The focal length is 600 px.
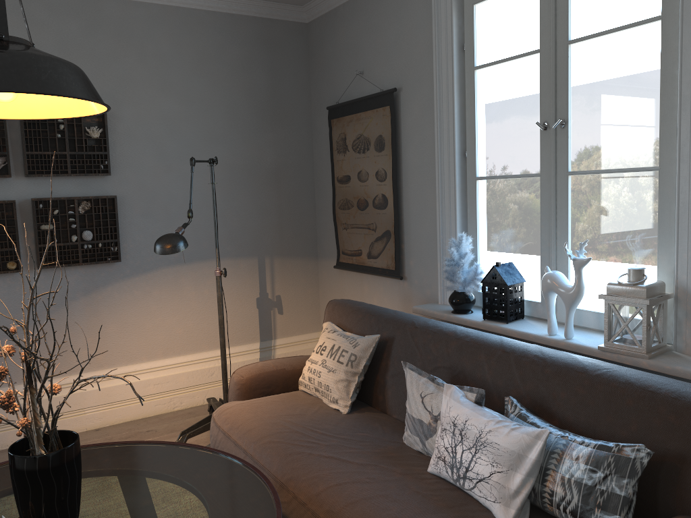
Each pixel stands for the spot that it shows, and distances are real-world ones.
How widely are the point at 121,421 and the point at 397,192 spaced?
2.28m

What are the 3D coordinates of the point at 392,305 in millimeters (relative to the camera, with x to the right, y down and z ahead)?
(296, 316, 3776)

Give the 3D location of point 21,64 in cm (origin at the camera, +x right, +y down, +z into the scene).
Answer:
(-74, -44, 137)

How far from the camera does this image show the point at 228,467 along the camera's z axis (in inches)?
81.0

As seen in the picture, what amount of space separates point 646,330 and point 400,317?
1042 millimetres

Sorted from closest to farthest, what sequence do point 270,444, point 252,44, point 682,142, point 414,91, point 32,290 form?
point 32,290 < point 682,142 < point 270,444 < point 414,91 < point 252,44

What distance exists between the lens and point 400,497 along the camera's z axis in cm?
190

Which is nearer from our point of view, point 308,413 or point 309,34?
point 308,413

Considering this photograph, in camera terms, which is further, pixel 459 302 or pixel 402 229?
pixel 402 229

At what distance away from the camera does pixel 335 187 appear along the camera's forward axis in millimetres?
4161

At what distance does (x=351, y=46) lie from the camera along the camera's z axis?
154 inches

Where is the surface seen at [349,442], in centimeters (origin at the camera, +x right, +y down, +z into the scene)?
(2, 73, 233)

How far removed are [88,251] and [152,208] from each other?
471 mm

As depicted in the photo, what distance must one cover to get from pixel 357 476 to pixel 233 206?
2.52 metres

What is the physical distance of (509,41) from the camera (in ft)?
9.35

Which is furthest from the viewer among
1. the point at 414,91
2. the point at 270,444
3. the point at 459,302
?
the point at 414,91

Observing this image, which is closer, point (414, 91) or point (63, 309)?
point (414, 91)

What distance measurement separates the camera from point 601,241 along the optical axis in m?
2.52

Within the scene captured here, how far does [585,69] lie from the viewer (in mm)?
2516

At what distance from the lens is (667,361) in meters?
2.12

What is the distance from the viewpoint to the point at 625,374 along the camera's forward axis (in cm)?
184

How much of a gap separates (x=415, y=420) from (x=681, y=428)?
0.89m

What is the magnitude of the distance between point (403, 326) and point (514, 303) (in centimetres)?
55
